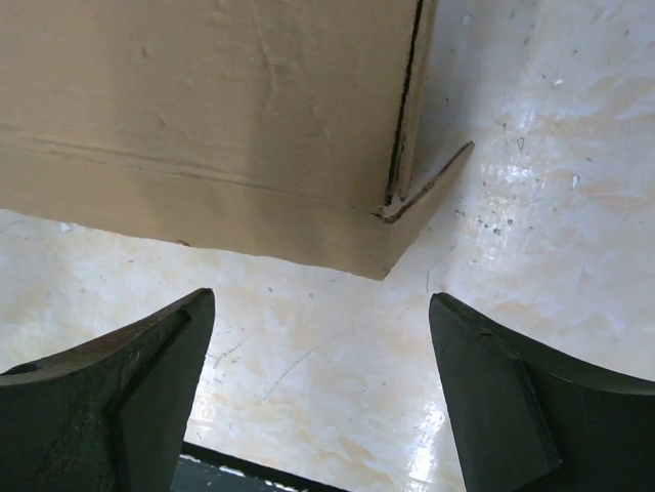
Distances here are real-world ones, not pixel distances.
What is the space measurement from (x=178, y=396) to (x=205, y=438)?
21.9 cm

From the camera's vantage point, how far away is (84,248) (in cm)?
25.6

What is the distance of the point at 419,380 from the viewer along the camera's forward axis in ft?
0.785

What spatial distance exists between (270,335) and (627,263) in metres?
0.194

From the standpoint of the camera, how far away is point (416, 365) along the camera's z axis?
9.27 inches

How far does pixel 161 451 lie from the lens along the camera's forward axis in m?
0.103

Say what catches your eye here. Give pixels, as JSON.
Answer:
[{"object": "box", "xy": [205, 103]}]

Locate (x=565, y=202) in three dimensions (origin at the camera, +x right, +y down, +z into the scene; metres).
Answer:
(0.109, -0.022, 0.183)

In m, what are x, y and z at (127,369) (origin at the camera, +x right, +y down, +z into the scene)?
(-0.043, 0.026, 0.086)

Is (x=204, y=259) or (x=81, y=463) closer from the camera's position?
(x=81, y=463)

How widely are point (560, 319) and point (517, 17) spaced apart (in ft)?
0.472

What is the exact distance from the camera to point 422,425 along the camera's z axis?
25.2 centimetres

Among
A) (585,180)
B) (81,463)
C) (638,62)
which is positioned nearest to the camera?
(81,463)

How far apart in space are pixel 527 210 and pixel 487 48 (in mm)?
74

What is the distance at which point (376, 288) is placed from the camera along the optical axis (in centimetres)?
22.1

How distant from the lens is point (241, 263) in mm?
234

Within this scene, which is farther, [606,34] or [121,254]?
[121,254]

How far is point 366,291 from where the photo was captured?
0.223 meters
